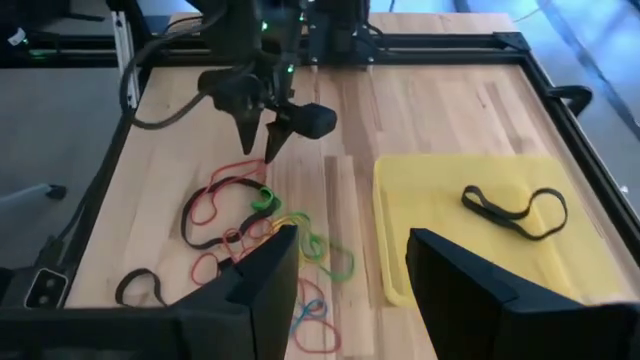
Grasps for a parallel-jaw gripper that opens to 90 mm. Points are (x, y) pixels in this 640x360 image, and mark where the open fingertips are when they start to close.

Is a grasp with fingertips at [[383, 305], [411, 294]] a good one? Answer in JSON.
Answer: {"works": true}

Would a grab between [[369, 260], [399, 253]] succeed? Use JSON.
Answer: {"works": true}

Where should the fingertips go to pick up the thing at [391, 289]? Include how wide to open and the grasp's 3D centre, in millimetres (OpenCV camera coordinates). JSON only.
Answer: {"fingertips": [[374, 277], [399, 274]], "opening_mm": 32, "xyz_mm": [76, 117, 400]}

